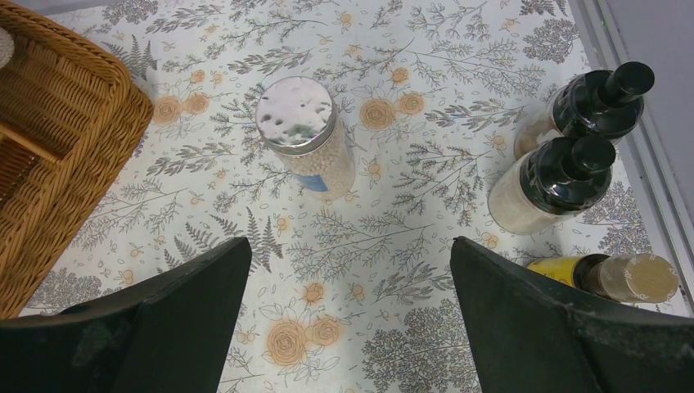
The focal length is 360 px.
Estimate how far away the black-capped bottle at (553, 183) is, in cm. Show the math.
True size ~ 5.7 cm
Opposite edges: (535, 149), (571, 216)
Size in pixels = sqrt((571 - 535)**2 + (216 - 149)**2) = 76 px
Distance from the camera = focal length * true size / size in pixels = 360 * 5.7 / 76 = 27.0 cm
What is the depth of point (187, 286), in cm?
9.5
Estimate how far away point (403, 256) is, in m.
0.36
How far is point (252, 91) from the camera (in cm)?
43.0
